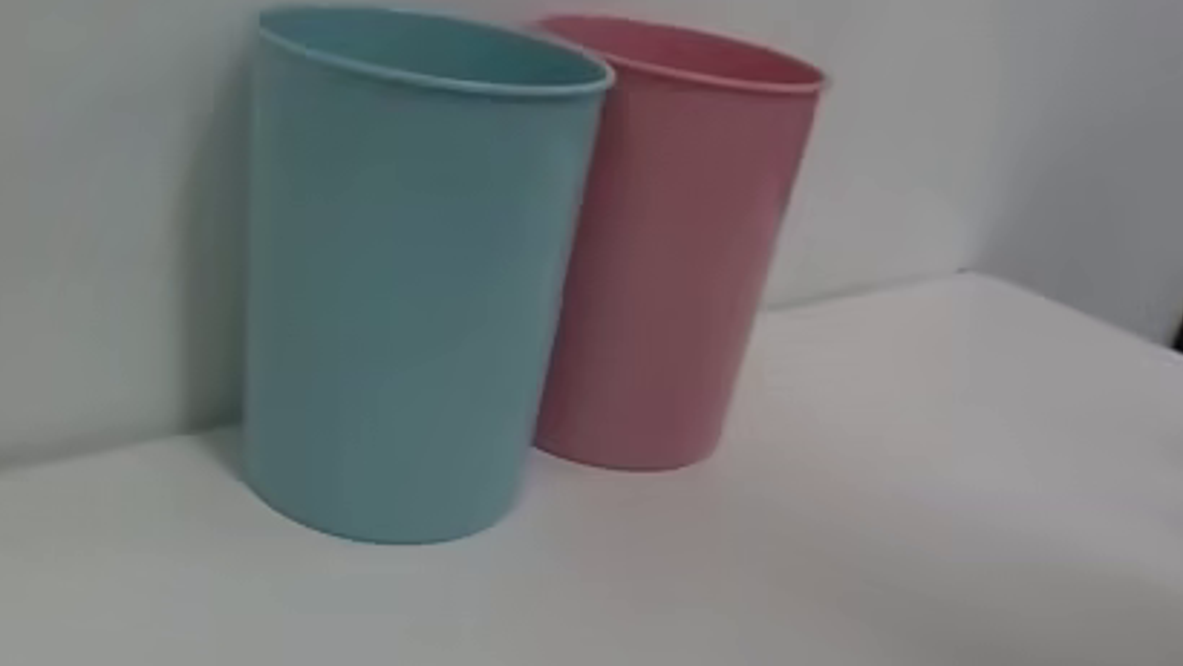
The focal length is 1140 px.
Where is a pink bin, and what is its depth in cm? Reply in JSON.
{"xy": [676, 237], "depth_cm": 58.8}
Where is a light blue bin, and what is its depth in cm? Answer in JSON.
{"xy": [414, 275], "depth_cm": 48.3}
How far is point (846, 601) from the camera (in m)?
0.576
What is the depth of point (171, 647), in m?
0.469
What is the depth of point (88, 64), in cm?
49.7
